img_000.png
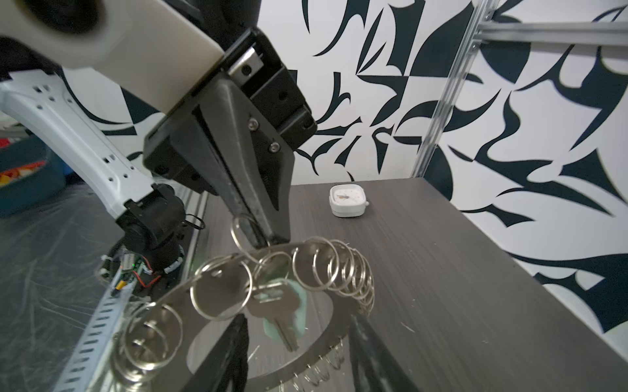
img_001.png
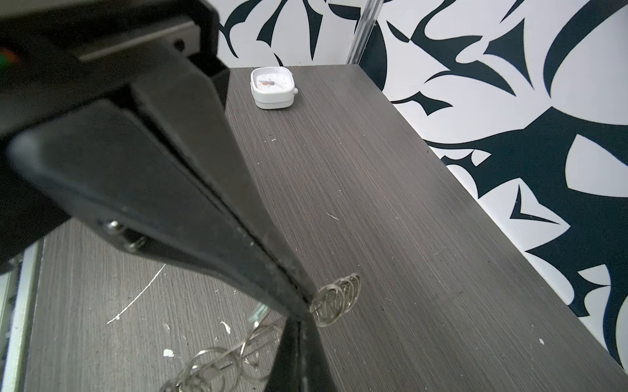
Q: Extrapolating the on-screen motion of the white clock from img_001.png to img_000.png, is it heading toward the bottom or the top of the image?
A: The bottom.
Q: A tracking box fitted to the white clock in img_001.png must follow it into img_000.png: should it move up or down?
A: Down.
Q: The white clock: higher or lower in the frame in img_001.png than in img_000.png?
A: Higher.
